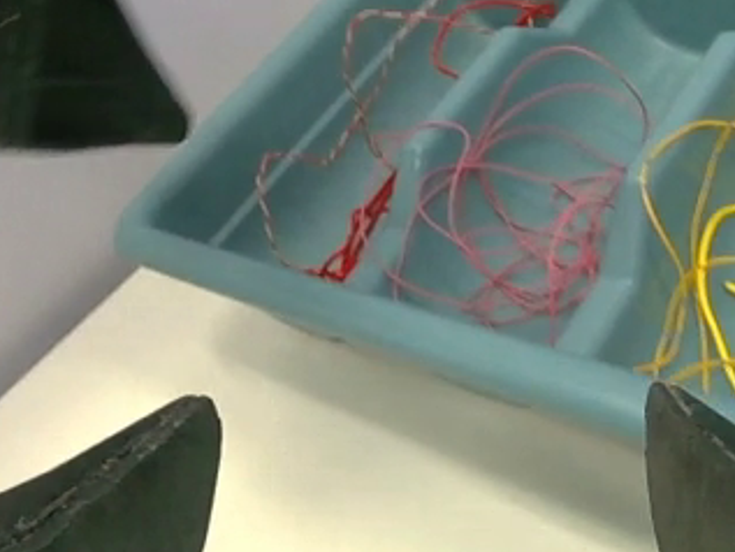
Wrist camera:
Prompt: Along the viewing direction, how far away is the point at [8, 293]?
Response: About 60.8 cm.

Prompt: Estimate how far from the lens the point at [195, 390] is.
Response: About 50.3 cm.

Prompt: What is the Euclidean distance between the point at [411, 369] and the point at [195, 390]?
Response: About 13.2 cm.

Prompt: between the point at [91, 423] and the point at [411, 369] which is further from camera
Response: The point at [91, 423].

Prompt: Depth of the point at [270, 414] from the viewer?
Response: About 46.2 cm.

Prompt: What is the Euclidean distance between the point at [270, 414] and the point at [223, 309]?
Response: About 9.8 cm.

